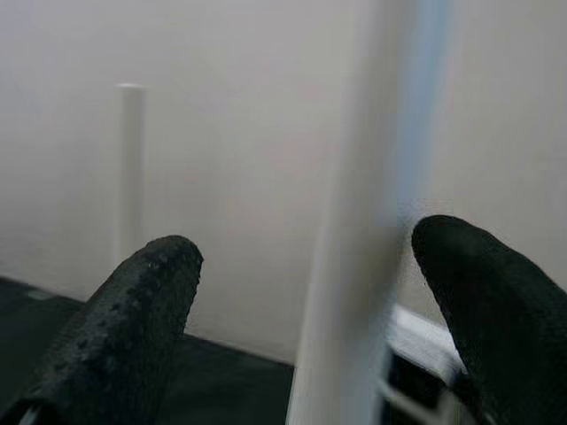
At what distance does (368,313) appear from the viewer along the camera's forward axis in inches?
3.72

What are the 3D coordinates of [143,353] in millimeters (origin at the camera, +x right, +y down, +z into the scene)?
(-26, 25, 63)

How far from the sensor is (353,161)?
9.3cm

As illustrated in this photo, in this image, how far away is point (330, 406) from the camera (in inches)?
3.80

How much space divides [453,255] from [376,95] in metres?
0.04

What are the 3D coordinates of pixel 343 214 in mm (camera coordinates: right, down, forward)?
(14, 1, 96)

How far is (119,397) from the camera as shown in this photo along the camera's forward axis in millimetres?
56

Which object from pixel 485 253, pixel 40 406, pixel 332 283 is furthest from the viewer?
pixel 332 283

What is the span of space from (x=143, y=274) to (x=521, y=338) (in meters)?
0.07

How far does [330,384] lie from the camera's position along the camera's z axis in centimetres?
9.6

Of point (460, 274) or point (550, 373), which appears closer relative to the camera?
point (550, 373)

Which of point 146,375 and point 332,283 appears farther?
point 332,283

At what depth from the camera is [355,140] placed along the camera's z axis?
9.2 centimetres

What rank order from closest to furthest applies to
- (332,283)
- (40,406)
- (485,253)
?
(40,406)
(485,253)
(332,283)

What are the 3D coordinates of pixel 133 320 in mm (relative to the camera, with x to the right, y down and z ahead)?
(-27, 19, 62)

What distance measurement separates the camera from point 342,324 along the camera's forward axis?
9.5 cm

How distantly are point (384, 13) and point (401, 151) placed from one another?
3.4 centimetres

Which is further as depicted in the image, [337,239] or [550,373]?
[337,239]

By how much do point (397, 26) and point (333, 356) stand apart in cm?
8.5

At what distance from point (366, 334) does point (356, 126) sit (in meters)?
0.06

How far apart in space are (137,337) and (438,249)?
0.07 metres

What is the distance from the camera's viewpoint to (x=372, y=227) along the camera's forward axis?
9.3 cm

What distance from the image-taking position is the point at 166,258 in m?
0.08
